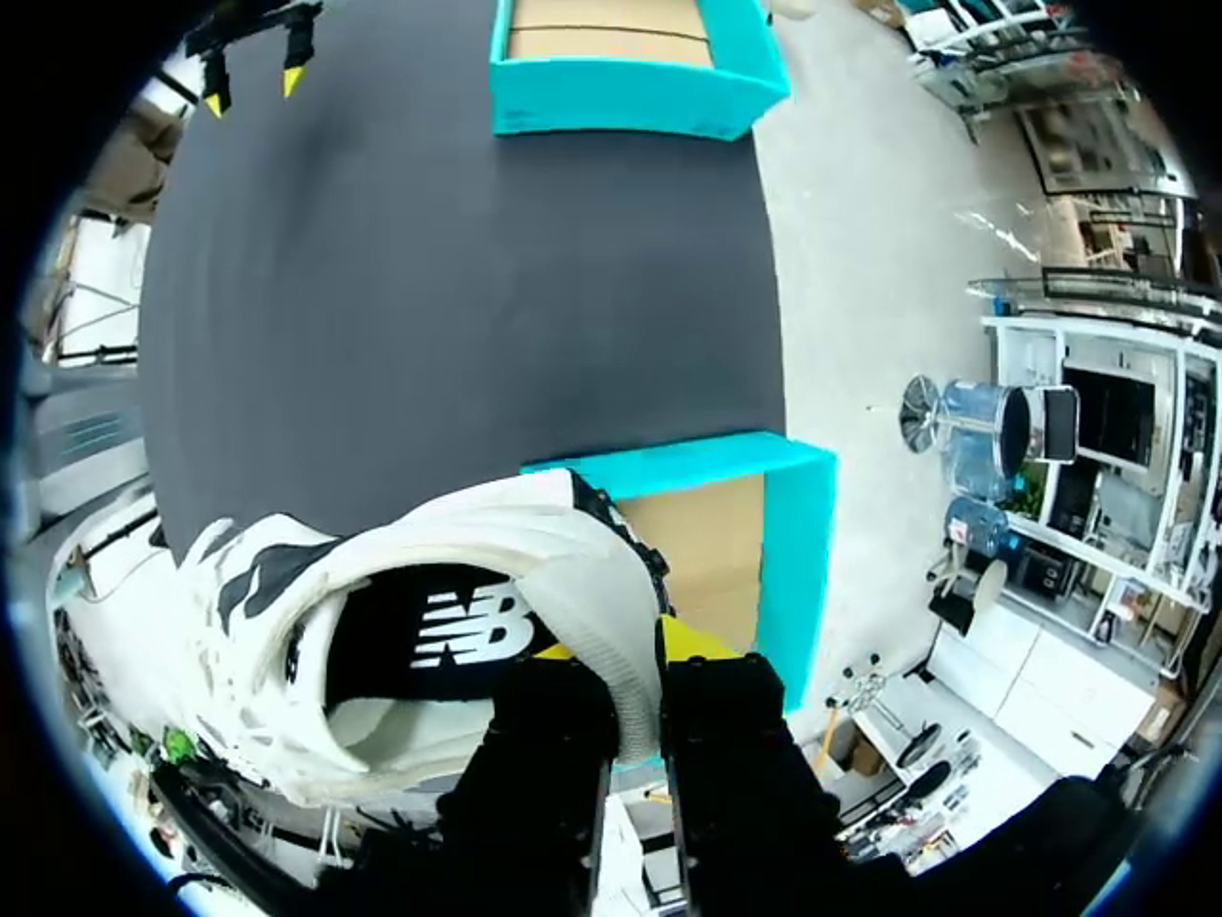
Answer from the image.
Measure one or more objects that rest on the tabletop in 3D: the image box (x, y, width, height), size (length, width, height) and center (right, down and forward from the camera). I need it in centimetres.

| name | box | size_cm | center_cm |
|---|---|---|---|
| turquoise open box | [523, 432, 315, 281] | [45.6, 22.2, 13.4] | [16.1, 10.3, 42.6] |

